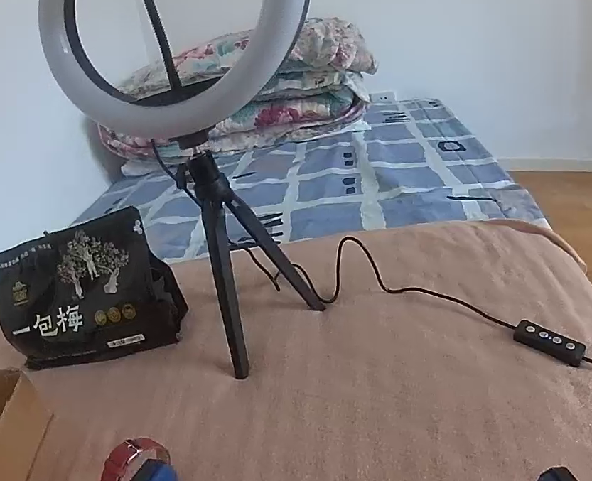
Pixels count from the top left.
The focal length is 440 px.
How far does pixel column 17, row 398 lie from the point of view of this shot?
About 340 millimetres
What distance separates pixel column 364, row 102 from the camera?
About 1097 millimetres
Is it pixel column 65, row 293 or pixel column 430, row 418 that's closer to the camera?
Pixel column 430, row 418
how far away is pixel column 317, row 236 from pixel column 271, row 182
About 296 millimetres
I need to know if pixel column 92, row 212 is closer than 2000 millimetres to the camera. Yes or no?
Yes
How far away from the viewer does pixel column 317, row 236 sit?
About 637 millimetres
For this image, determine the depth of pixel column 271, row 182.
About 898 millimetres
